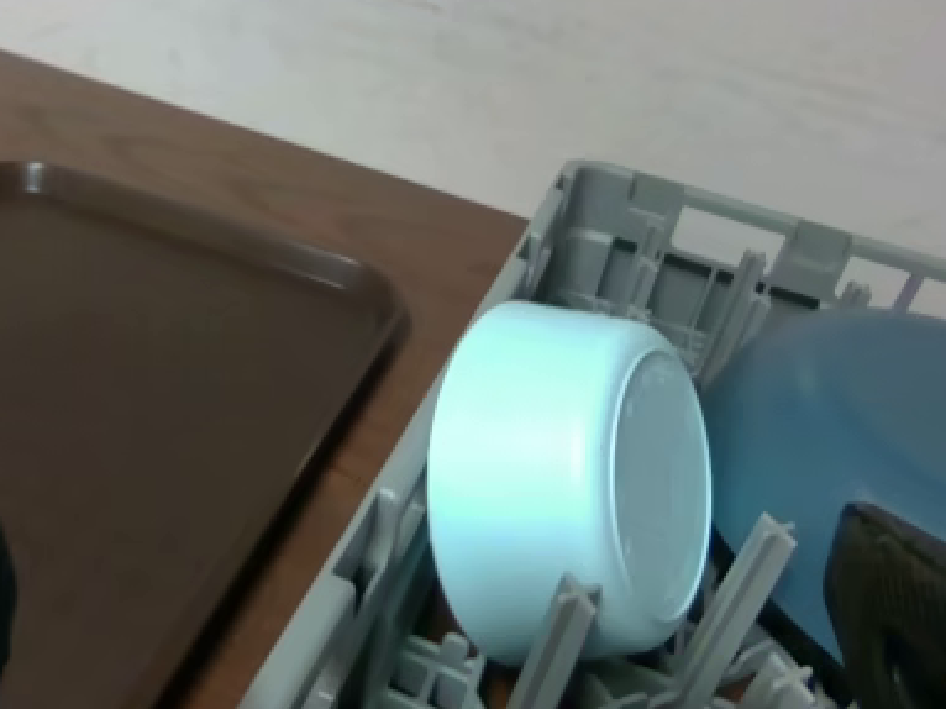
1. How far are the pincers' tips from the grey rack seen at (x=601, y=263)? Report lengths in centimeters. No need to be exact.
The gap between the jaw tips and the grey rack is about 42 cm.
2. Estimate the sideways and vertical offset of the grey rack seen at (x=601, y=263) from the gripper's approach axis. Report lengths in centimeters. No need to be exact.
To line the gripper up with the grey rack seen at (x=601, y=263) in its own frame, it should move 11 cm to the right and 12 cm down.
